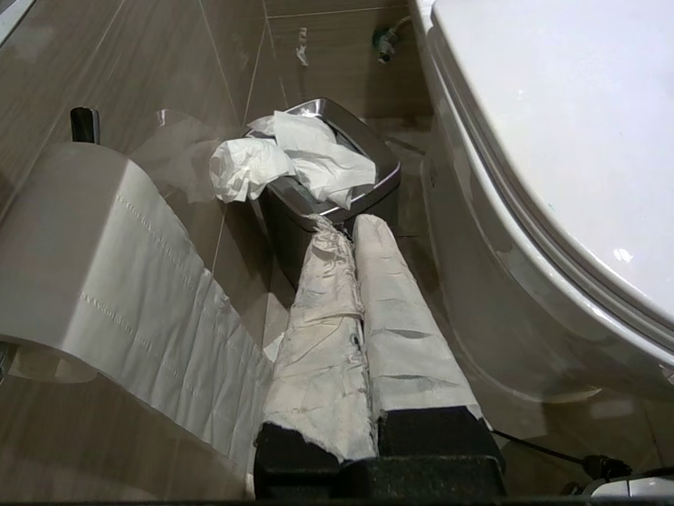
### I want to know how far the toilet bowl at pixel (489, 295) is from the camera.
Close to 0.656m.

### farther from camera: the spot at (12, 195) or the spot at (594, 196)?
The spot at (594, 196) lies farther out.

### So how far is the spot at (12, 195) from the toilet bowl at pixel (489, 295)?
Roughly 0.575m.

### Which one's further back, the spot at (398, 106) or the spot at (95, 478)?
The spot at (398, 106), by depth.

### Please identify which of the spot at (388, 36) and the spot at (161, 379) is nearest the camera.
The spot at (161, 379) is nearer the lens.

### Estimate the camera's range to the spot at (217, 69).
It's about 0.636m away.

